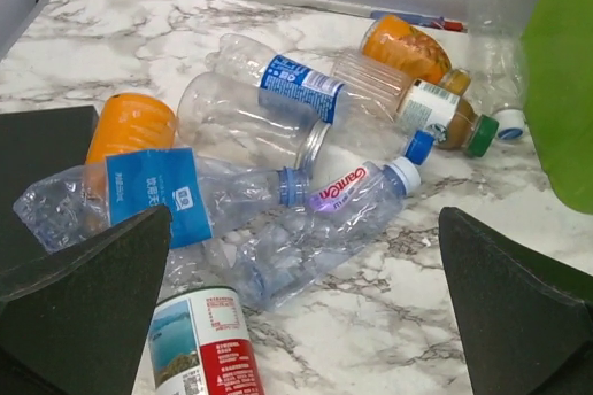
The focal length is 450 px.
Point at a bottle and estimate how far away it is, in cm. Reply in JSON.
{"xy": [212, 198], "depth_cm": 33.4}
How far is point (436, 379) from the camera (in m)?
0.332
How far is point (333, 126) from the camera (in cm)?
43.2
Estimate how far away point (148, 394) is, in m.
0.307
